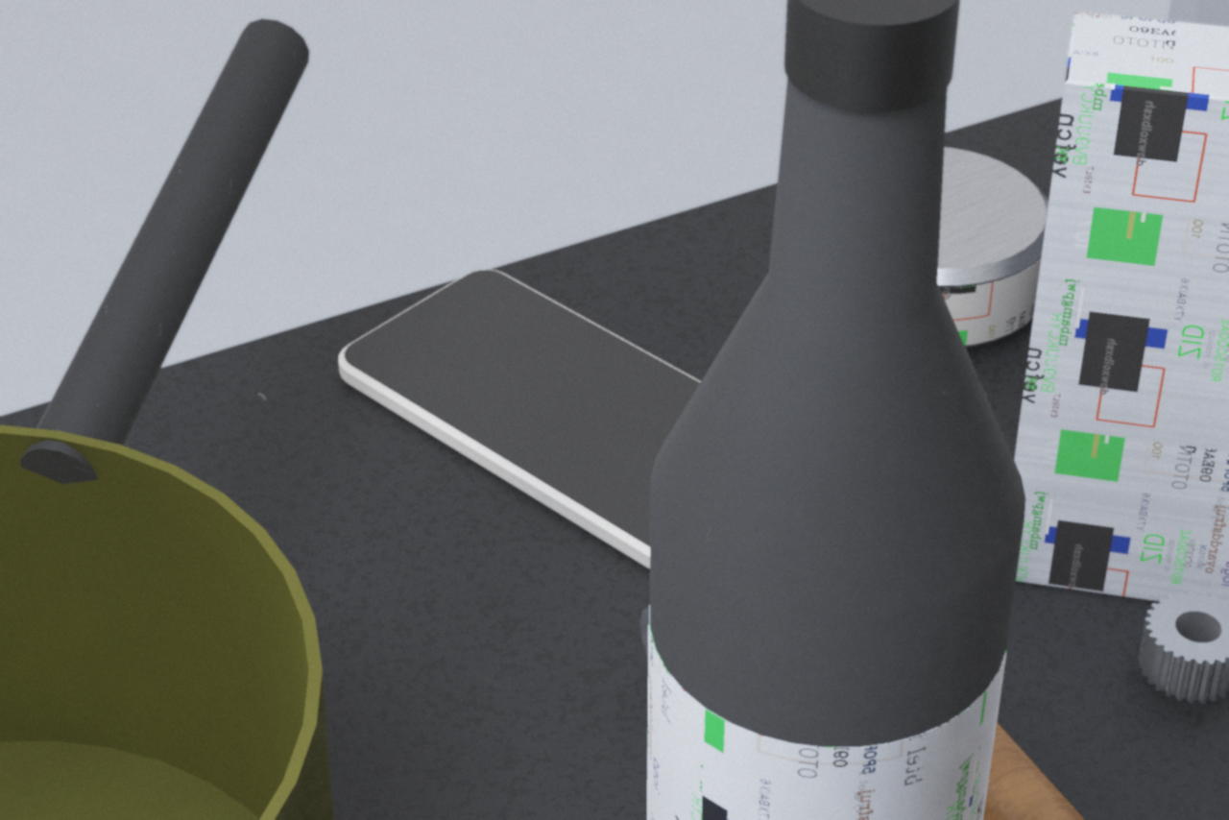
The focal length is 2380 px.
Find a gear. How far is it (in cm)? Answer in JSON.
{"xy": [1187, 646], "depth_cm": 68.9}
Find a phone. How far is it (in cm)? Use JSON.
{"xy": [530, 397], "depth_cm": 79.3}
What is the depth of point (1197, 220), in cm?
64.1
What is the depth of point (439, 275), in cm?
211.1
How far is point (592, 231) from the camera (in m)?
2.16
